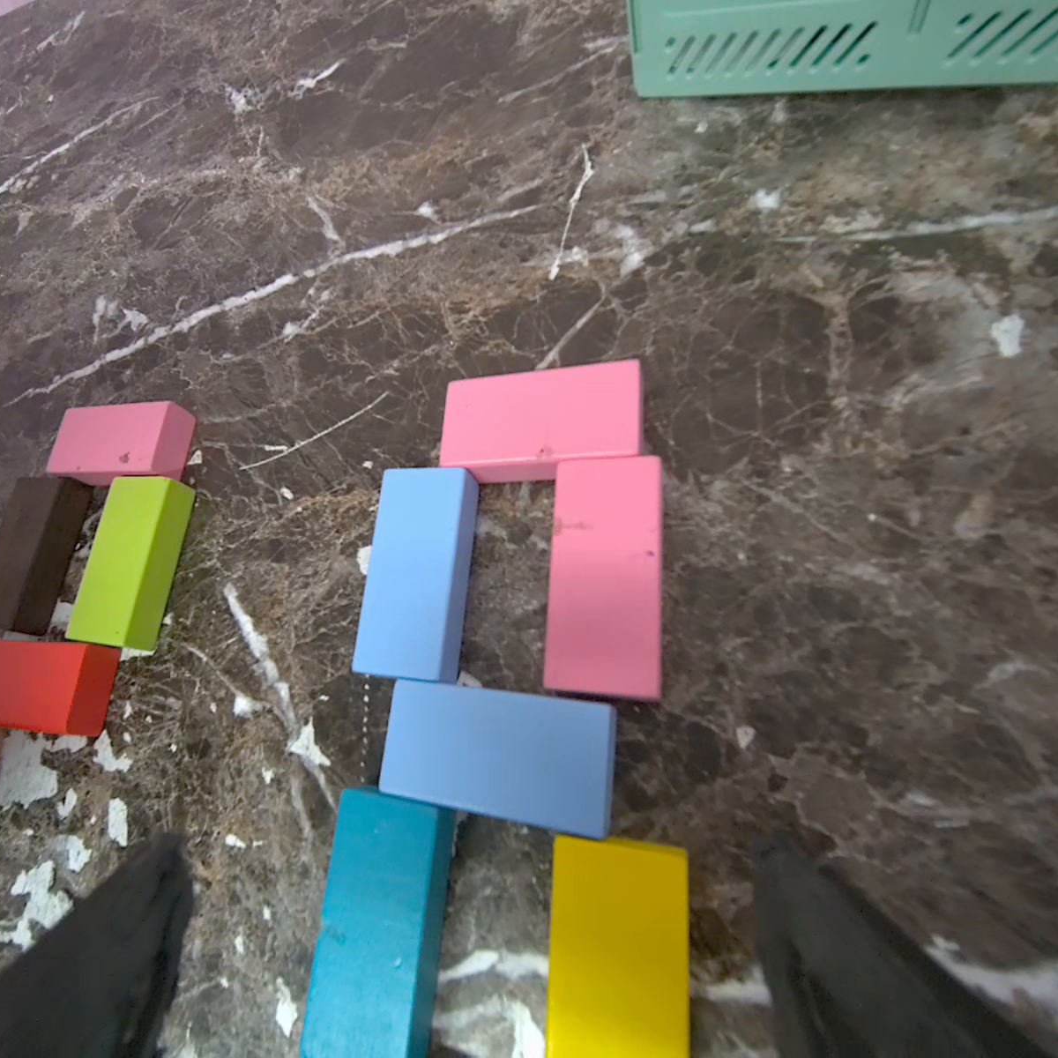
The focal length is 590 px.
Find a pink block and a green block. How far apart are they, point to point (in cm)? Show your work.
Pink block: at (529, 420), depth ≈ 17.9 cm
Green block: at (147, 509), depth ≈ 22.4 cm
Gap in the image plane ≈ 14.2 cm
Depth gap = 22.4 - 17.9 = 4.5 cm
Distance = √(gap in the image plane² + depth gap²) = √(14.2² + 4.5²) = 14.9 cm
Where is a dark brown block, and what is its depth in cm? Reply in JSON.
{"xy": [47, 504], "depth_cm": 24.5}
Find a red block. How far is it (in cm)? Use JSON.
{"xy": [29, 685], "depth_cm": 21.7}
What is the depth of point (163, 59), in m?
0.354
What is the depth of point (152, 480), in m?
0.228
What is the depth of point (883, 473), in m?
0.156
